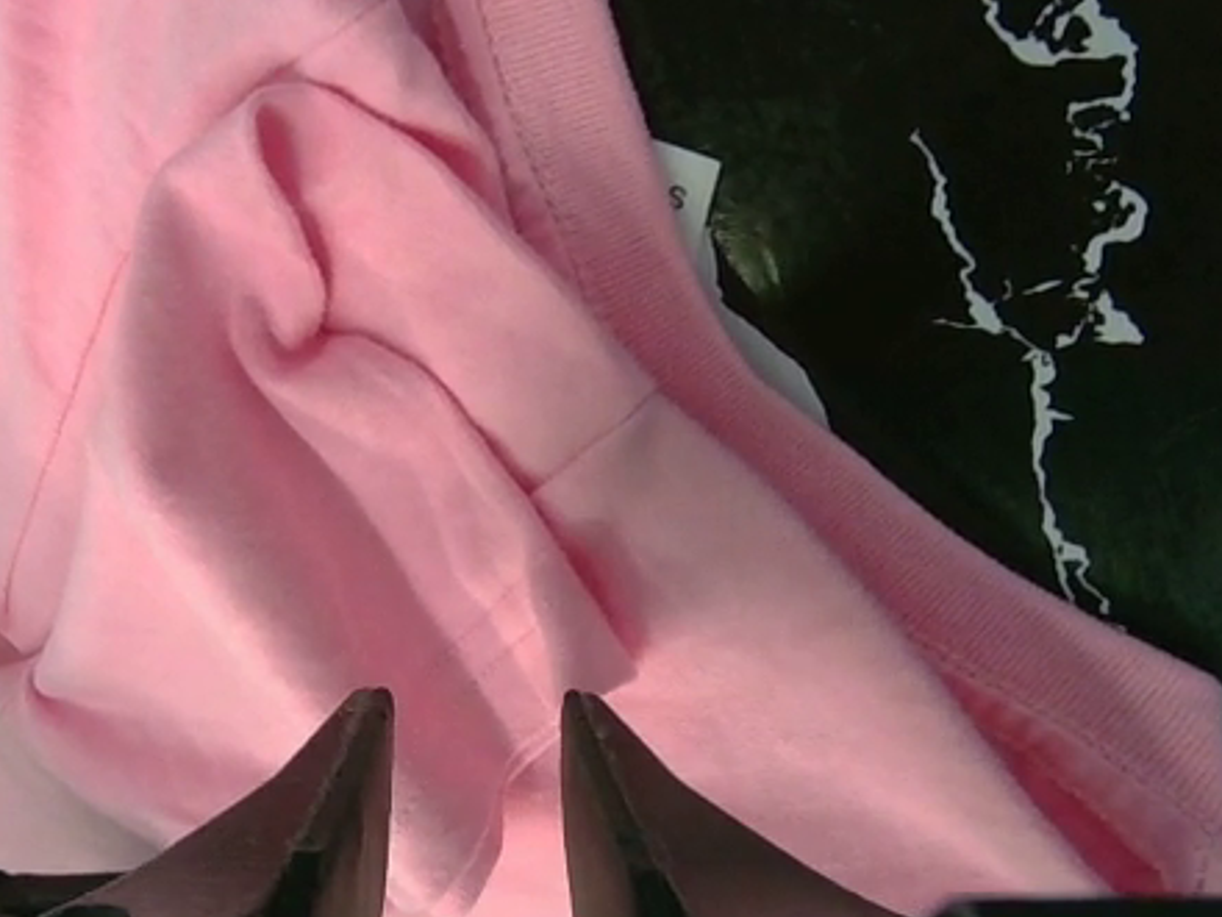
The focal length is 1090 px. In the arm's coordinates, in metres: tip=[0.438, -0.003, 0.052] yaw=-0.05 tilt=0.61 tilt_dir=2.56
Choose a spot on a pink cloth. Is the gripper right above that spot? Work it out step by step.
Pink cloth: at (231, 351)
Where the gripper would land: (544, 635)
Error right in the image: about -0.052 m
Error up in the image: about 0.035 m
Image right, in the arm's axes = (cos(yaw), sin(yaw)) = (cos(-0.05), sin(-0.05)) = (0.999, -0.050)
Image up, in the arm's axes = (-sin(yaw), cos(yaw)) = (0.050, 0.999)
Move = error right * image right + error up * image up = -0.052 * (0.999, -0.050) + 0.035 * (0.050, 0.999) = (-0.050, 0.038) m
Goal = tip + move = (0.438, -0.003) + (-0.050, 0.038) = (0.388, 0.035) m
Distance to move = sqrt((-0.050)^2 + 0.038^2) = 0.063 m
Lined up (within 0.02 m)? 0.063 >= 0.02, so no
